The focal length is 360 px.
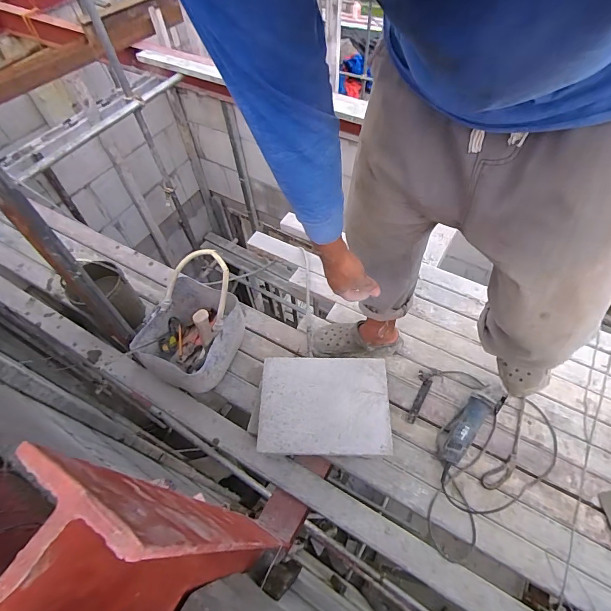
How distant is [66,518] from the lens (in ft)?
0.632

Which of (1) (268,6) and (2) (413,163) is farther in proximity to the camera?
(2) (413,163)

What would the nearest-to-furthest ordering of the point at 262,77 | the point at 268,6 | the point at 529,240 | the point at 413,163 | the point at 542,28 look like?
1. the point at 542,28
2. the point at 268,6
3. the point at 262,77
4. the point at 529,240
5. the point at 413,163

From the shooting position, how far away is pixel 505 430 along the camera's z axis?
106.2 cm

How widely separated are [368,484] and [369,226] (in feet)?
2.325

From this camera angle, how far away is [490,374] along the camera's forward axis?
1132mm

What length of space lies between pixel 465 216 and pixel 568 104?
0.198 meters

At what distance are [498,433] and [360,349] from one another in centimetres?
46.2

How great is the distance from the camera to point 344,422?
98.1cm

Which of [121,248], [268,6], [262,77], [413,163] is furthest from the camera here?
[121,248]

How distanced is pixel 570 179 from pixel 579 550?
0.970 metres

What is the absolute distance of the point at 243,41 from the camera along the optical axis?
304 mm

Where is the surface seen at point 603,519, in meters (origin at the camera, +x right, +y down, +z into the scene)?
(0.764, 0.548, 0.932)

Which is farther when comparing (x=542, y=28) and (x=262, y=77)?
(x=262, y=77)

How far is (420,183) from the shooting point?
0.591m

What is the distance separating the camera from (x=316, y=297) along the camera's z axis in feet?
4.459

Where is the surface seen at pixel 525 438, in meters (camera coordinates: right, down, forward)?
(0.635, 0.384, 1.048)

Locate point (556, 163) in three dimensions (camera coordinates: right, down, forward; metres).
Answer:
(0.301, -0.170, 0.435)

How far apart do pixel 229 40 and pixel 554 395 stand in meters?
1.314

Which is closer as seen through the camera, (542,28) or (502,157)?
(542,28)

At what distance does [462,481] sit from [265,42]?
108.5 centimetres

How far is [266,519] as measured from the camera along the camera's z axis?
3.332ft

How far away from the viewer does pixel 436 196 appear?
593 mm
